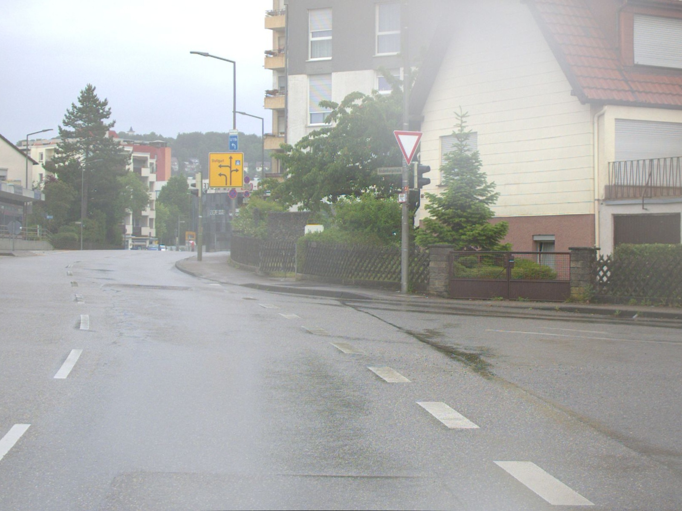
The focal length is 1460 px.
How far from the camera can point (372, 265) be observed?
33.4 meters

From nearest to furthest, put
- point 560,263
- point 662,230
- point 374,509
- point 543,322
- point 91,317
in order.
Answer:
point 374,509 < point 91,317 < point 543,322 < point 662,230 < point 560,263

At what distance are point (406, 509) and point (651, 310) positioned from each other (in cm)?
1914

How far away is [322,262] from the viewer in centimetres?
3560

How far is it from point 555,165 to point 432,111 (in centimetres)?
552

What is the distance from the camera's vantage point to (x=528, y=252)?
29966 mm

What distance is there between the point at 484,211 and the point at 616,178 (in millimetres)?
3193

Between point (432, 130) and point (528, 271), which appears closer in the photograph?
point (528, 271)

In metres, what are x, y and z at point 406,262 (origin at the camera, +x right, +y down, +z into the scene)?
(1.45, 0.16, 32.49)

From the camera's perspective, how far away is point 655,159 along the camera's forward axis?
3318cm

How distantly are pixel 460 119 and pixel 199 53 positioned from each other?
85.5ft

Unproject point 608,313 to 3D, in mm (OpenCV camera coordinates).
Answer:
(4869, 1054, 26678)

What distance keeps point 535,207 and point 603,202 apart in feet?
8.43

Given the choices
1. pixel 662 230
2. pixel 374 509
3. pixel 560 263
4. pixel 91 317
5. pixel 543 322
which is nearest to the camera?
pixel 374 509

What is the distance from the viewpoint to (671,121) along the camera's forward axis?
33.3 metres

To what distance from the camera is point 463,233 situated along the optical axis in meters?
31.9

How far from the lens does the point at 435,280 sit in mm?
31690

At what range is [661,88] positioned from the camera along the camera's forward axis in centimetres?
3342

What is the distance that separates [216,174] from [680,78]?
31.2 meters

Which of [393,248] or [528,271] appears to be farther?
[393,248]

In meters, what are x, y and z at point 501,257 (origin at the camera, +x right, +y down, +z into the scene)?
(3.53, 0.04, 32.09)

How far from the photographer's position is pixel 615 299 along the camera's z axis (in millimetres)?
28631

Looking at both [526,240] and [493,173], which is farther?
[526,240]
